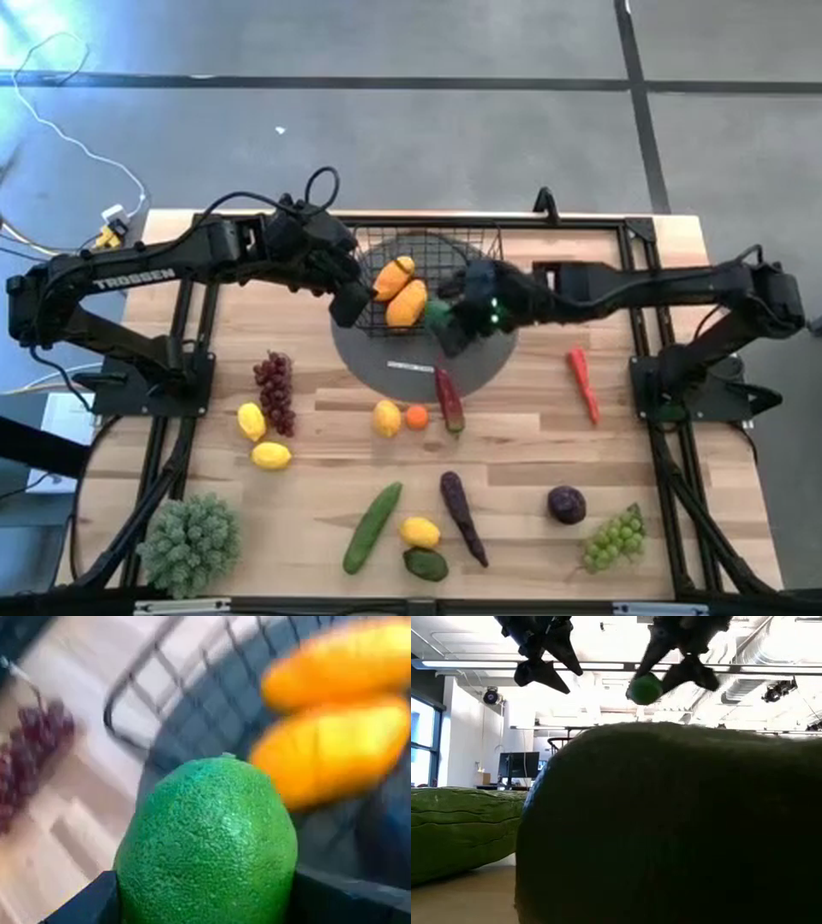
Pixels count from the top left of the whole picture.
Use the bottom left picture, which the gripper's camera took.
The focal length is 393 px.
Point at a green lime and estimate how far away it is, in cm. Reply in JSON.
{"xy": [205, 877], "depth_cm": 8.8}
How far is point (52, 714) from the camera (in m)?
0.409
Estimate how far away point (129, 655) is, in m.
0.427
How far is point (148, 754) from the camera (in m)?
0.378
